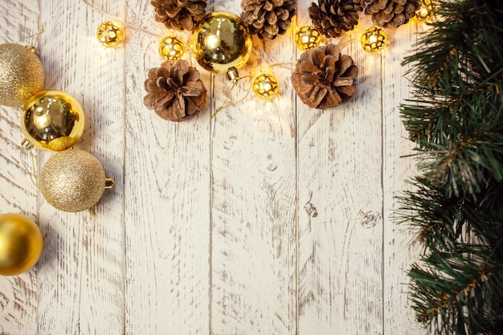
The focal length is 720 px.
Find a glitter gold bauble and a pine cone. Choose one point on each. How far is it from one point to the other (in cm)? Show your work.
Glitter gold bauble: at (73, 181), depth ≈ 67.6 cm
Pine cone: at (325, 77), depth ≈ 66.6 cm
Gap in the image plane ≈ 25.5 cm
Depth gap = 67.6 − 66.6 = 1.0 cm
Distance = √(gap in the image plane² + depth gap²) = √(25.5² + 1.0²) = 25.5 cm
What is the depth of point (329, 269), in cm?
70.0
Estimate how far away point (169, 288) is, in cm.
71.3
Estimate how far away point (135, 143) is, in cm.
71.9
